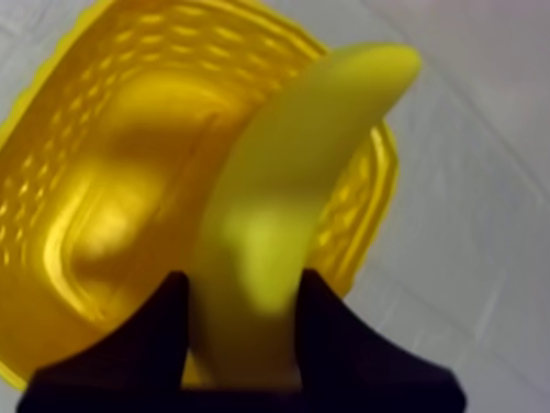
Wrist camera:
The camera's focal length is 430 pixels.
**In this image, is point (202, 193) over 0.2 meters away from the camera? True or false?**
true

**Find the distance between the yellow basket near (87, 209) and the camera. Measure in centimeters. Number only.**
26.0

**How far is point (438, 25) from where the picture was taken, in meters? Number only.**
0.327

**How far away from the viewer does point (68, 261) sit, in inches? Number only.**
10.0

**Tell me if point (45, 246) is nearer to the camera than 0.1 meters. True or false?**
false

